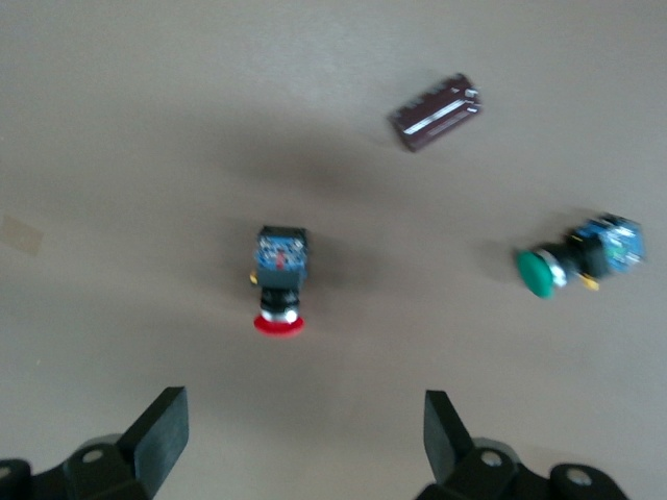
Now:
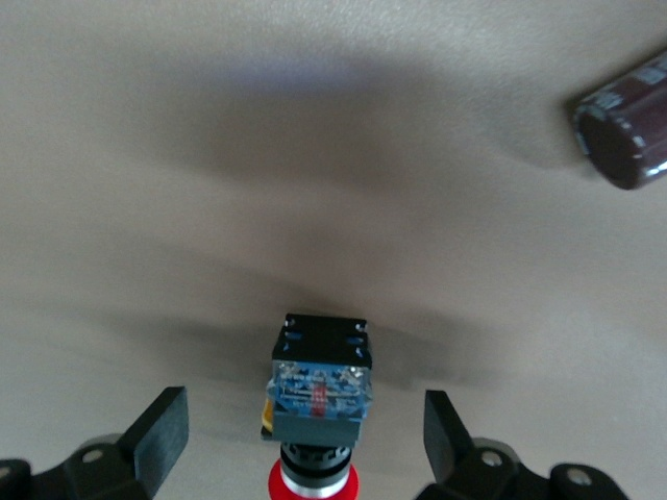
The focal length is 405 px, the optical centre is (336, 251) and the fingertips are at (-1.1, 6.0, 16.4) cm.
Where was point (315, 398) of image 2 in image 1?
[278, 258]
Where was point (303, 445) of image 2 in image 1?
[272, 288]
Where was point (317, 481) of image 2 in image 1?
[280, 310]
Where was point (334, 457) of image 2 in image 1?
[288, 296]
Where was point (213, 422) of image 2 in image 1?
[223, 297]
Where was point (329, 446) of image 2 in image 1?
[285, 288]
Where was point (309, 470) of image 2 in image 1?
[275, 304]
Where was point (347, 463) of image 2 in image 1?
[296, 304]
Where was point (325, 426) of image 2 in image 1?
[283, 275]
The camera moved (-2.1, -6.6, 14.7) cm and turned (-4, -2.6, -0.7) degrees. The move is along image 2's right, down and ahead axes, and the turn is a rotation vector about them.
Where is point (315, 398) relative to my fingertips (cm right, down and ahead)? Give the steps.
In image 1: (278, 258)
Lens distortion: small
With the camera's turn undone = (278, 258) rotated by (4, 2.6, 0.7) degrees = (297, 229)
Parallax in y = 229 − 398 = -169 px
Pixels from centre = 229 − 251 = -22 px
Depth = (focal length × move down − pixels from centre × move ahead) / parallax = (405 × (-6.6) − (-22) × 14.7) / (-169) = (-2673 − (-323.4)) / (-169) = -2349.6 / (-169) = 13.9 cm
Right of the camera = (x − centre x) × depth / focal length = (315 − 336) × 13.9 / 405 = -0.7 cm
Down from the camera = (y − centre y) × depth / focal length = (398 − 251) × 13.9 / 405 = 5.0 cm
Offset = (right, down, depth) − fingertips = (-0.7, 5.0, 13.9) − (-1.1, 6.0, 16.4) = (0.4, -1.0, -2.5) cm
Between the fingers? maybe
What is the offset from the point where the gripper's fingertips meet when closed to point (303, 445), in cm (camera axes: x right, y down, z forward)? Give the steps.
In image 1: (272, 288)
Lens distortion: small
With the camera's turn undone = (272, 288) rotated by (4, 2.6, 0.7) degrees = (291, 259)
Parallax in y = 259 − 445 = -186 px
Pixels from centre = 259 − 251 = 8 px
Depth = (focal length × move down − pixels from centre × move ahead) / parallax = (405 × (-6.6) − 8 × 14.7) / (-186) = (-2673 − 117.6) / (-186) = -2790.6 / (-186) = 15.0 cm
Right of the camera = (x − centre x) × depth / focal length = (303 − 336) × 15.0 / 405 = -1.2 cm
Down from the camera = (y − centre y) × depth / focal length = (445 − 251) × 15.0 / 405 = 7.2 cm
Offset = (right, down, depth) − fingertips = (-1.2, 7.2, 15.0) − (-1.1, 6.0, 16.4) = (-0.1, 1.2, -1.4) cm
Between the fingers? maybe
